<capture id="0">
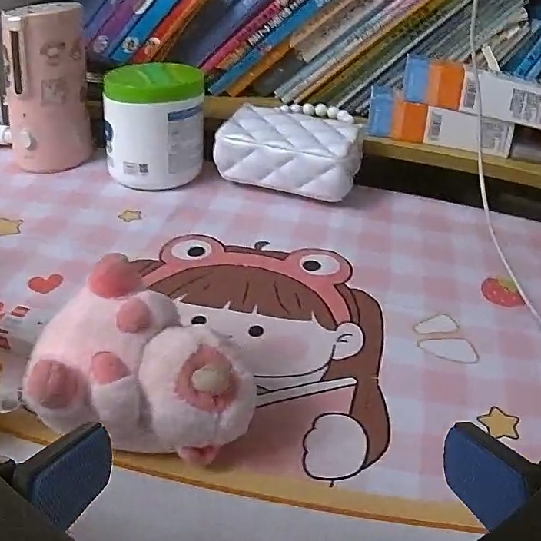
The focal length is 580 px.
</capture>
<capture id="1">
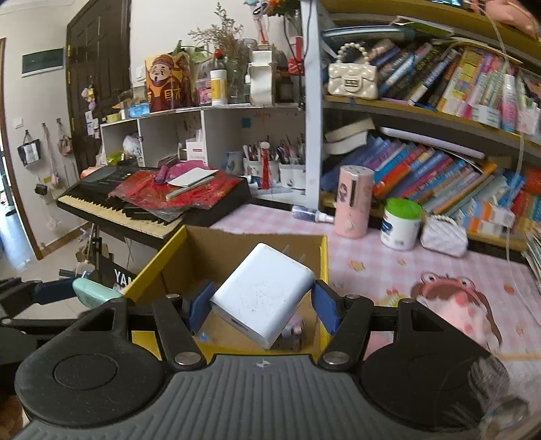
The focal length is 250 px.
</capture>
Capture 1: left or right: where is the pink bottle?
Right
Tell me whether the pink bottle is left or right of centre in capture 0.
Left
